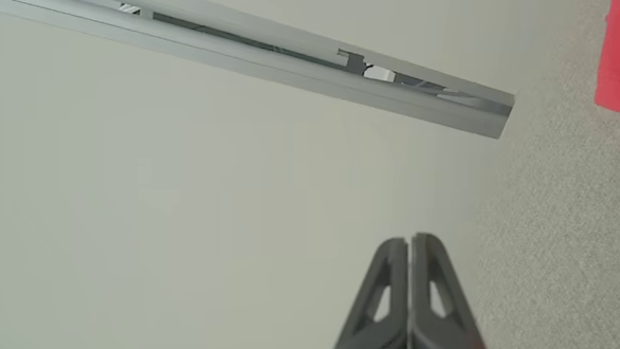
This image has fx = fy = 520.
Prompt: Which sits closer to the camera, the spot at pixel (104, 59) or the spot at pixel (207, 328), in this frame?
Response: the spot at pixel (104, 59)

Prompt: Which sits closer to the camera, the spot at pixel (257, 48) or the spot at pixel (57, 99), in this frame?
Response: the spot at pixel (257, 48)

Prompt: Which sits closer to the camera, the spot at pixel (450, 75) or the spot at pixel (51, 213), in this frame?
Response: the spot at pixel (450, 75)

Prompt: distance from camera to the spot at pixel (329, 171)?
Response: 80.0 centimeters

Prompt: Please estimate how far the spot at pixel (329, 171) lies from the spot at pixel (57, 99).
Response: 38.4 centimeters

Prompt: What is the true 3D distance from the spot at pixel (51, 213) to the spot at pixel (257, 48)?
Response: 44.1 centimeters

